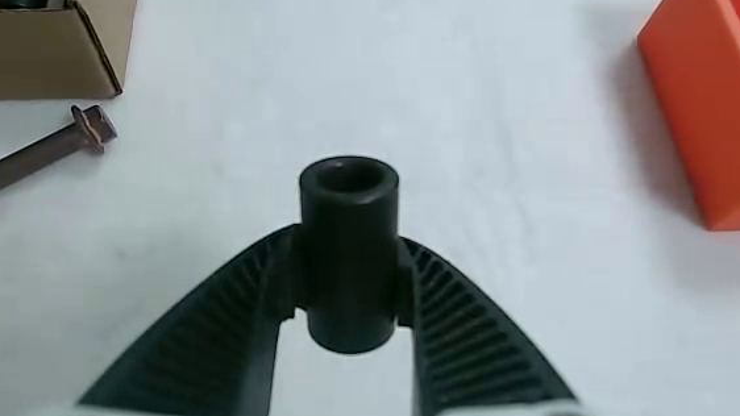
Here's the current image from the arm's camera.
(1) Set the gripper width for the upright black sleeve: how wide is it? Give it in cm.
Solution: 2.1 cm
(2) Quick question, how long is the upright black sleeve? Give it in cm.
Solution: 4.5 cm
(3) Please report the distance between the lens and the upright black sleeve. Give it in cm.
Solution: 11.8 cm
